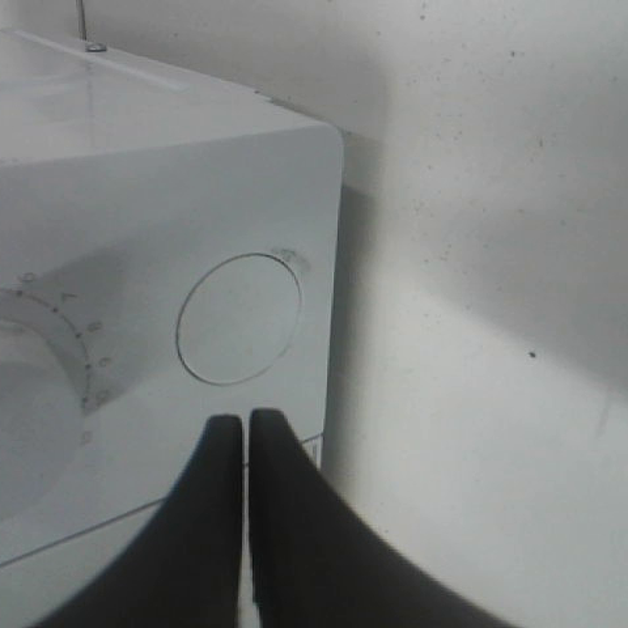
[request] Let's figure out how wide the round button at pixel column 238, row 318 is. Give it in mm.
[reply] Around 34 mm.
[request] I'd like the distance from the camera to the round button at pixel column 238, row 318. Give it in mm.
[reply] Around 152 mm.
